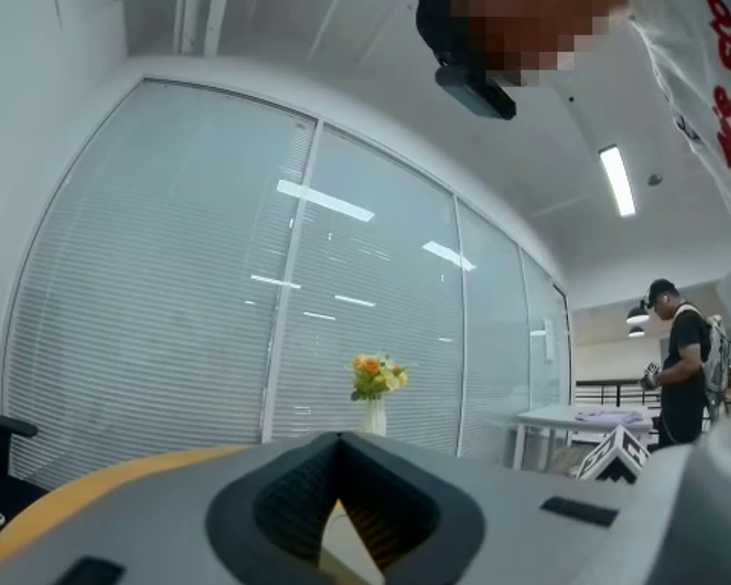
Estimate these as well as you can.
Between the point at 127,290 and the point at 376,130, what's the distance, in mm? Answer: It comes to 1632 mm.
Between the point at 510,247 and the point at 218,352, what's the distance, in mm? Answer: It comes to 2378 mm.
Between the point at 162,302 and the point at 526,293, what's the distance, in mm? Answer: It comes to 2590 mm.
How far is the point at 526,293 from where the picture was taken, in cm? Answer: Its depth is about 198.9 cm.
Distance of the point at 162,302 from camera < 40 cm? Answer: no
